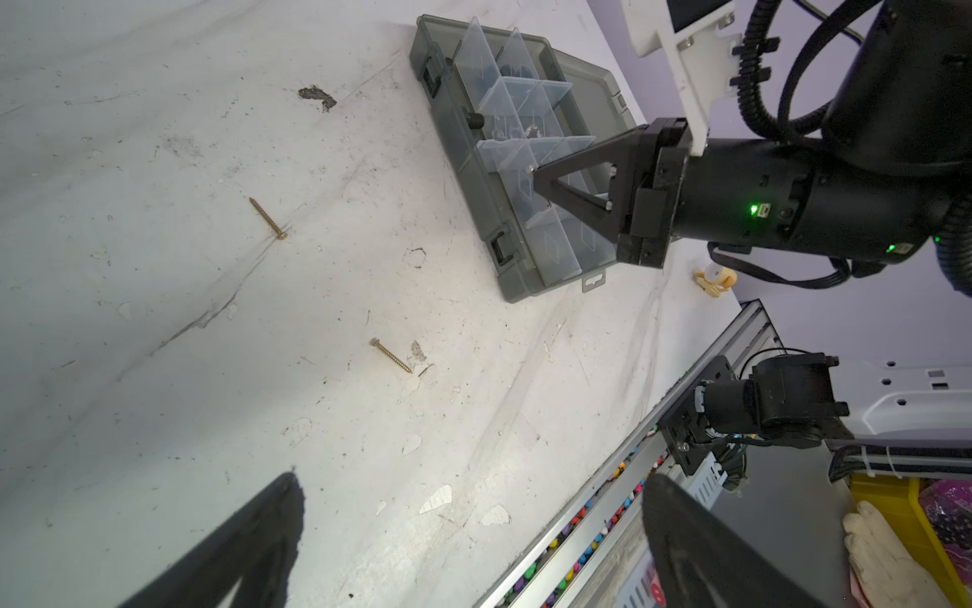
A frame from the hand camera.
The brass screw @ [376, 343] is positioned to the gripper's left.
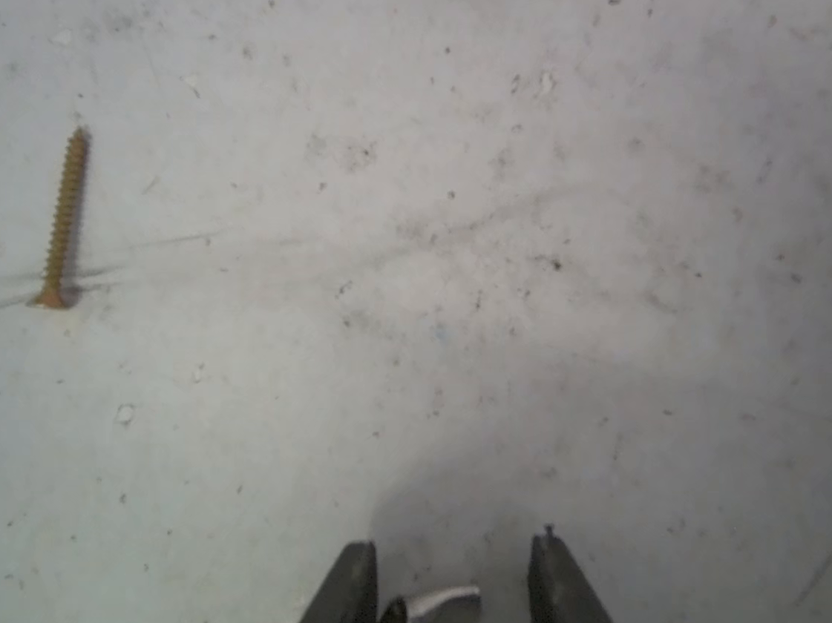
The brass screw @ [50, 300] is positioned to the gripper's left.
